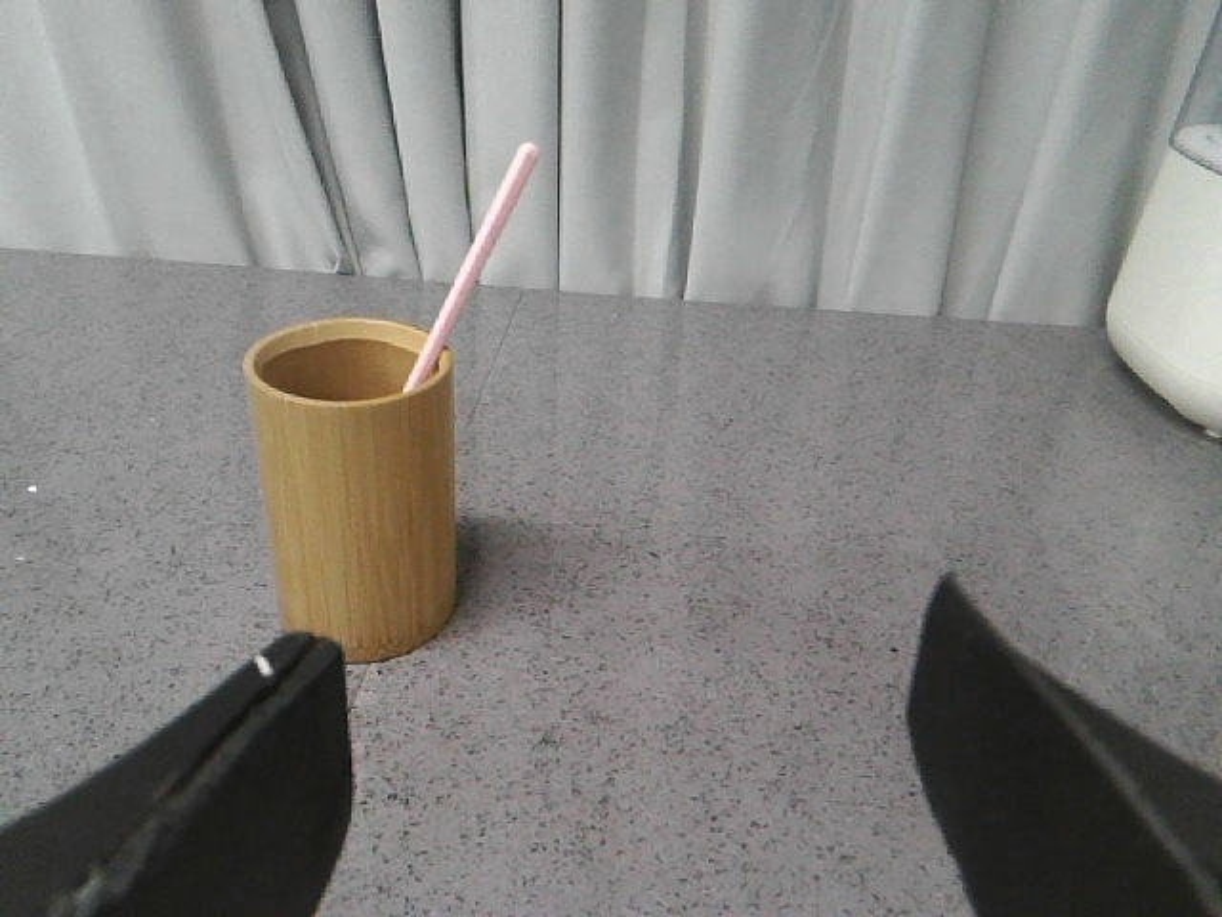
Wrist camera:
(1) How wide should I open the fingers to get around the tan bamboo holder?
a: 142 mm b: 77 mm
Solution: b
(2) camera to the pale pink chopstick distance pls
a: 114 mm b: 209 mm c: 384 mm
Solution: c
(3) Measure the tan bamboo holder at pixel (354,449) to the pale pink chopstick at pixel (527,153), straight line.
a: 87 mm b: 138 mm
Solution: b
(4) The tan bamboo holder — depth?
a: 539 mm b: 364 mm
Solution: b
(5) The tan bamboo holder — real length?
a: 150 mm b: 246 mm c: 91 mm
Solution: a
